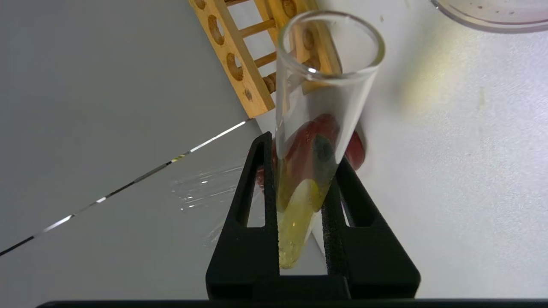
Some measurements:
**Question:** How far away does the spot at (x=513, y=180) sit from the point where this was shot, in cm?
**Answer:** roughly 17.5 cm

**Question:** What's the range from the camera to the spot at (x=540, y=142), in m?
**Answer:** roughly 0.153 m

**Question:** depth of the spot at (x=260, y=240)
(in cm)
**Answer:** roughly 7.8 cm

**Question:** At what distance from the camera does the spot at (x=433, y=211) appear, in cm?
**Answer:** roughly 24.0 cm

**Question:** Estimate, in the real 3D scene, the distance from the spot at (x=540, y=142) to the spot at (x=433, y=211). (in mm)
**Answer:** roughly 105 mm

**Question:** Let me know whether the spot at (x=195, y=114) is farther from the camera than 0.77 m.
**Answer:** no

